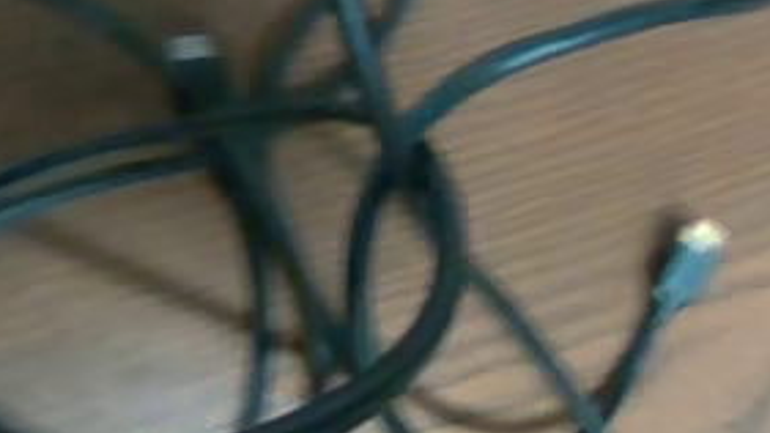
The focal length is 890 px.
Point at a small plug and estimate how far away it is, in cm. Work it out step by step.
Position in the image: (697, 253)
Edge pixels: (671, 313), (710, 220)
Size in the image = √((710 − 671)² + (313 − 220)²) = 101 px
Real size ≈ 3.5 cm
Distance = focal length × real size / size in the image = 890 × 3.5 / 101 = 30.8 cm
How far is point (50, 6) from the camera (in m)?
0.24
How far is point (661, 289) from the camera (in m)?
0.30
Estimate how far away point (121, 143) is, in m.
0.24
